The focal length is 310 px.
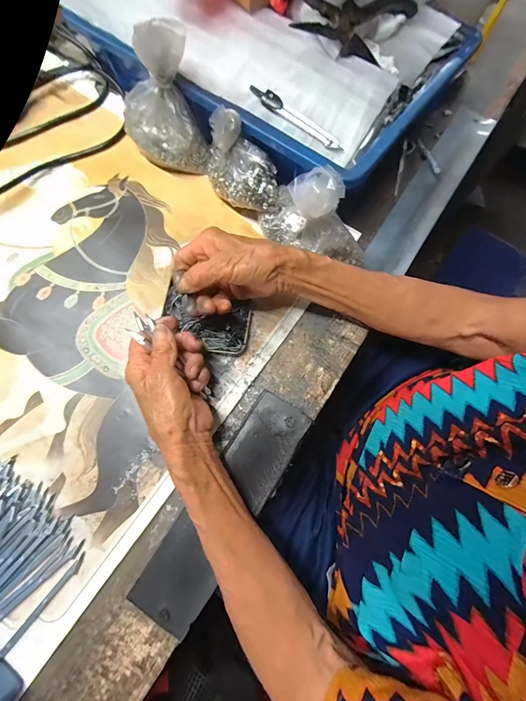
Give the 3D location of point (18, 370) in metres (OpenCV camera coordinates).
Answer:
(-0.263, 0.021, 0.334)

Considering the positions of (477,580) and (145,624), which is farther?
(145,624)

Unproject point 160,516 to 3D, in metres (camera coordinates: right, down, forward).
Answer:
(-0.096, 0.156, 0.293)

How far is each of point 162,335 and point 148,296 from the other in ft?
0.339

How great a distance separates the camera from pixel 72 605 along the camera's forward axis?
27.2 centimetres

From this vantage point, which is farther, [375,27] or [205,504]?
[375,27]

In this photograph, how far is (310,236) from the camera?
0.335m

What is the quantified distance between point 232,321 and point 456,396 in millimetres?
224

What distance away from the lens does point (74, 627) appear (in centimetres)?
26.8

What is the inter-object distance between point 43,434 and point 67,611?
0.517 ft

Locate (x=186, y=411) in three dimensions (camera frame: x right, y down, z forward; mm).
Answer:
(-60, 48, 244)

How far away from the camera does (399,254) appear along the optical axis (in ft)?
1.204

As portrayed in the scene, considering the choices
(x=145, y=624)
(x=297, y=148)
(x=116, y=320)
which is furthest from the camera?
(x=116, y=320)

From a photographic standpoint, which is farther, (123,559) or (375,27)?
(375,27)

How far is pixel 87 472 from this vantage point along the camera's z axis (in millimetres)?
305

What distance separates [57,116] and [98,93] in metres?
0.068

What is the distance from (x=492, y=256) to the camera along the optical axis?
1.004 m

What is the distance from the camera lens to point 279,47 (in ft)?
1.067

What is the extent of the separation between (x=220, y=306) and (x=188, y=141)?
0.236m

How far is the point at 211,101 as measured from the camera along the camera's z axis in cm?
33.8

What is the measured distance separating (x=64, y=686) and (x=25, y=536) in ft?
0.404

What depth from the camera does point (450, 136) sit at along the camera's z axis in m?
0.418

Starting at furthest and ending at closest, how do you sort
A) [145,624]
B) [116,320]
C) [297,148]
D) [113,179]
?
[113,179], [116,320], [297,148], [145,624]
